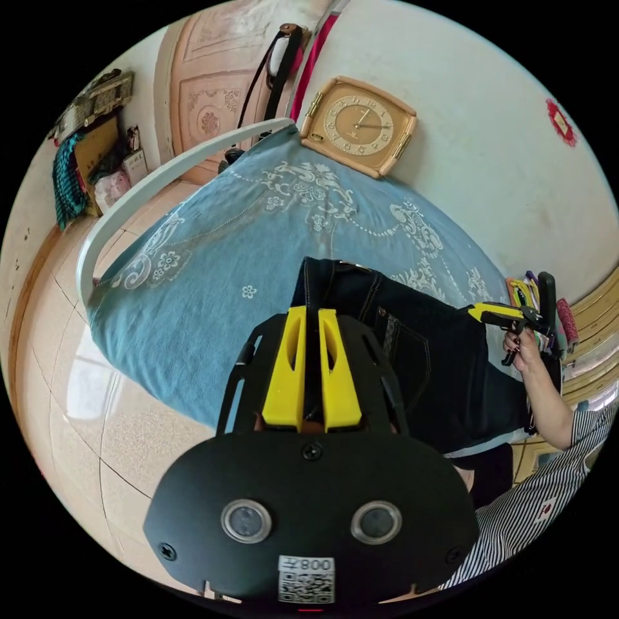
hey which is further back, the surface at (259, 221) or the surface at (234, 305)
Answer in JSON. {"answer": "surface at (259, 221)"}
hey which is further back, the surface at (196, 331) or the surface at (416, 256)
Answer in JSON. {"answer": "surface at (416, 256)"}
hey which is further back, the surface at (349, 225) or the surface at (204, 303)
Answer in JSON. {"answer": "surface at (349, 225)"}
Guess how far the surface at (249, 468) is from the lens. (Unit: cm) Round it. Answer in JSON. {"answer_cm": 4}
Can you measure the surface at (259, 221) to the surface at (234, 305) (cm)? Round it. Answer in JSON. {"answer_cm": 22}
